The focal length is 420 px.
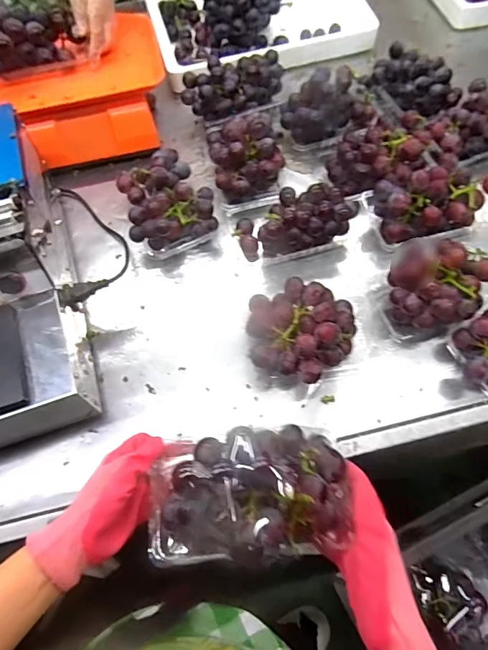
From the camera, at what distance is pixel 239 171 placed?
2.196ft

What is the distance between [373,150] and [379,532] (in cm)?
55.4

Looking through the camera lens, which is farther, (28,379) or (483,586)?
(483,586)

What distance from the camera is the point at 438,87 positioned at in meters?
0.72

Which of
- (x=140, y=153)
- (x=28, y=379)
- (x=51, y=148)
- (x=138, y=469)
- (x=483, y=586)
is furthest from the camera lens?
(x=140, y=153)

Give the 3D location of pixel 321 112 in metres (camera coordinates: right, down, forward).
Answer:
(0.129, -0.355, 0.702)

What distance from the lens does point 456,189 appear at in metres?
0.64

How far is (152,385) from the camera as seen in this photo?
22.75 inches

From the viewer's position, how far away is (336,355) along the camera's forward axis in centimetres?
54.6

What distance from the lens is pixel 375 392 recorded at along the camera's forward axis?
563 millimetres

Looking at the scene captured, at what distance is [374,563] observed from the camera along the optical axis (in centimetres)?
31.6

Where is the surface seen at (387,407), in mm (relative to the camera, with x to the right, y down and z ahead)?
(188, 109, 551)

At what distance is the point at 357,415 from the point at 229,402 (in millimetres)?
169

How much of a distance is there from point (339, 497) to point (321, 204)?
39.5cm

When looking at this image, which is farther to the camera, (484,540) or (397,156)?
(397,156)

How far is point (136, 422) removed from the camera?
0.56 meters

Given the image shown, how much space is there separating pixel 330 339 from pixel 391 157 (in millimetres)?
350

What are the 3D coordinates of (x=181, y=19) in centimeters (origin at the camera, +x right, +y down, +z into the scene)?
(-12.8, -63.2, 86.9)

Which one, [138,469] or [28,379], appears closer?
[138,469]

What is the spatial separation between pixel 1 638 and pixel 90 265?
486 millimetres

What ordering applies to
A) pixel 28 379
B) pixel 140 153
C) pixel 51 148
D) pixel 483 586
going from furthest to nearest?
pixel 140 153 > pixel 51 148 > pixel 483 586 > pixel 28 379

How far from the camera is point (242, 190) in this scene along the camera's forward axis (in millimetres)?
669

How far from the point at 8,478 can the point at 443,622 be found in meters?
0.59
